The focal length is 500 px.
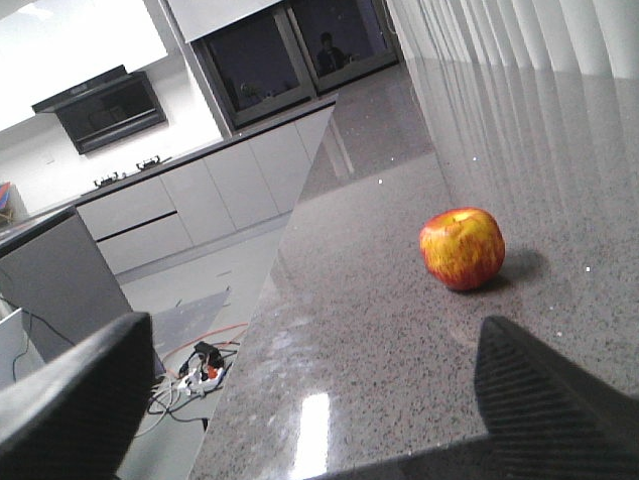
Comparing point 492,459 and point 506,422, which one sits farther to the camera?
point 492,459

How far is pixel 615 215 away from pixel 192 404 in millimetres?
2038

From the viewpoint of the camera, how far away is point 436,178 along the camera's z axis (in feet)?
2.636

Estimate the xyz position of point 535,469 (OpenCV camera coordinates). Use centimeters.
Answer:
(4.0, 4.3, 9.5)

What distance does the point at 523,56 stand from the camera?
1.451 meters

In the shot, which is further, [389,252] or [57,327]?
[57,327]

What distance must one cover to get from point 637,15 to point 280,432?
35.85 inches

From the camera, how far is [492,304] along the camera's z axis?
0.415 meters

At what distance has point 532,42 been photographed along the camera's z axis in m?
1.319

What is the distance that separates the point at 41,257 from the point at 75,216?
31.6cm

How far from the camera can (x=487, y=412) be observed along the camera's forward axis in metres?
0.116

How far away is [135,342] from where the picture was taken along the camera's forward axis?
0.357 feet

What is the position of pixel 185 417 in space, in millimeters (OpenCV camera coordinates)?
(-556, 740, 2105)

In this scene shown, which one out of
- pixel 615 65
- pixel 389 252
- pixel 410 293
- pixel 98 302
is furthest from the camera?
pixel 98 302

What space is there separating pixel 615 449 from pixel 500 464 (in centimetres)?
25.3

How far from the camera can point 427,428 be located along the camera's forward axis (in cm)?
31.8

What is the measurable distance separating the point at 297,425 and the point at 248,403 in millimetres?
67

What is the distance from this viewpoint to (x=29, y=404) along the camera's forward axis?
84 mm

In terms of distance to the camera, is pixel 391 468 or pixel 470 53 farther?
pixel 470 53

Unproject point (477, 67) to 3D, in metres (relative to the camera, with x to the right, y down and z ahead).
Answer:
(0.600, -0.660, 1.888)

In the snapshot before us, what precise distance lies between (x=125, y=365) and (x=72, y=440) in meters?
0.019

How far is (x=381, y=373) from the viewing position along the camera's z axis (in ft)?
1.273

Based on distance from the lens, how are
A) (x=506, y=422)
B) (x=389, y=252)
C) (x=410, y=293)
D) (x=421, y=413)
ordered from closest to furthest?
(x=506, y=422), (x=421, y=413), (x=410, y=293), (x=389, y=252)
